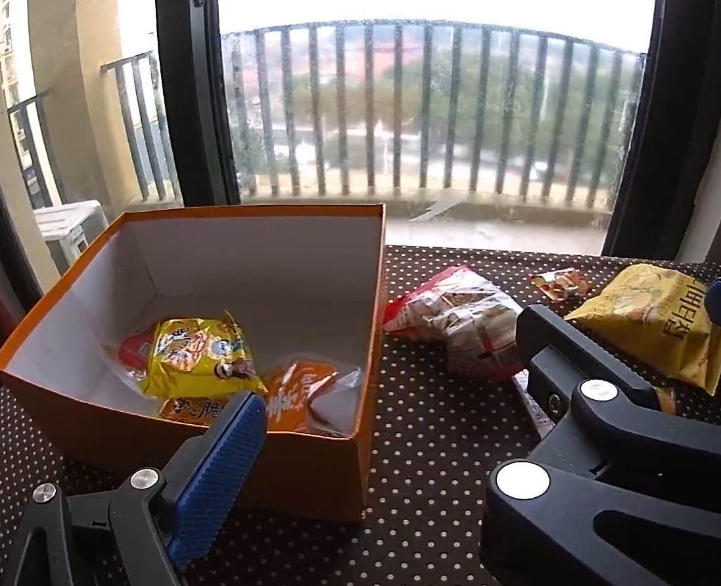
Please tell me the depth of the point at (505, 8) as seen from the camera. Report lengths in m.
About 0.470 meters.

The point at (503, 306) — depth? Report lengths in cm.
About 30.2 centimeters.

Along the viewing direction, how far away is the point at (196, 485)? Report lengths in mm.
About 76 millimeters.

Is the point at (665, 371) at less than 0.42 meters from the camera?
Yes.

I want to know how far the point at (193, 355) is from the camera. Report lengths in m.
About 0.289 meters.

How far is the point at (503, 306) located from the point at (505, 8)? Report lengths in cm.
About 48.1 centimeters.

